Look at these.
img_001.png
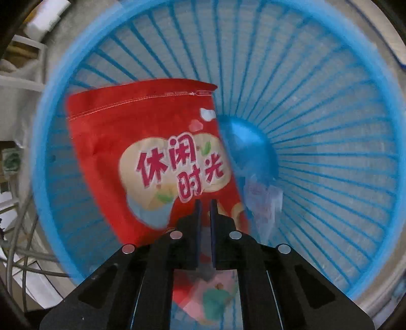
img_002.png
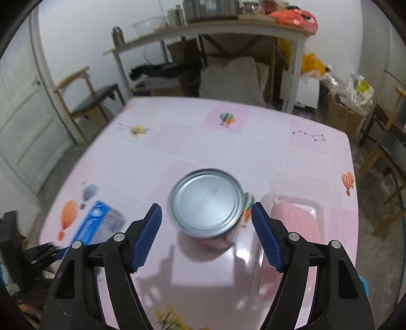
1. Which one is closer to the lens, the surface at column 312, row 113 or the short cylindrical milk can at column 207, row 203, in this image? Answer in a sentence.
Of the surface at column 312, row 113 and the short cylindrical milk can at column 207, row 203, the one in front from the camera's view is the short cylindrical milk can at column 207, row 203.
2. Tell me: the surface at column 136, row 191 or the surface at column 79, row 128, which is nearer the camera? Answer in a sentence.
In the depth comparison of the surface at column 136, row 191 and the surface at column 79, row 128, the closer one is the surface at column 136, row 191.
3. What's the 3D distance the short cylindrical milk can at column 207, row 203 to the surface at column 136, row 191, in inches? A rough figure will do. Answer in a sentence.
The 3D distance between the short cylindrical milk can at column 207, row 203 and the surface at column 136, row 191 comes to 7 inches.
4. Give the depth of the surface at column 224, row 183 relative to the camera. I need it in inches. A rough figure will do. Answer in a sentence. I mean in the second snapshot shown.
The depth at the surface at column 224, row 183 is 5 inches.
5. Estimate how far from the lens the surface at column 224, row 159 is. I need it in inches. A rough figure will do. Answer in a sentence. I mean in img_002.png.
The surface at column 224, row 159 lies at roughly 11 inches from the camera.
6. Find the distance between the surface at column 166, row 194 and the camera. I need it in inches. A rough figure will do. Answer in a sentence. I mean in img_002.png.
The surface at column 166, row 194 sits 10 inches from the camera.
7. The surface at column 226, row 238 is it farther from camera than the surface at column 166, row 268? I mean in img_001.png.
Yes
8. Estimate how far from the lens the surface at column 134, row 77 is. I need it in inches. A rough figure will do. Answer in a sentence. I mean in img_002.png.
Looking through the camera, the surface at column 134, row 77 is about 38 inches away.
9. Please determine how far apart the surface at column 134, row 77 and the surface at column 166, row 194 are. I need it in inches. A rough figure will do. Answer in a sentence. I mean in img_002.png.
The distance separating the surface at column 134, row 77 and the surface at column 166, row 194 is roughly 44 inches.
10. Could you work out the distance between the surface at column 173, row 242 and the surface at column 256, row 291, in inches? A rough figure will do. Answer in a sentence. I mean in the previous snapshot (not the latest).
The vector from the surface at column 173, row 242 to the surface at column 256, row 291 has a length of 2 inches.
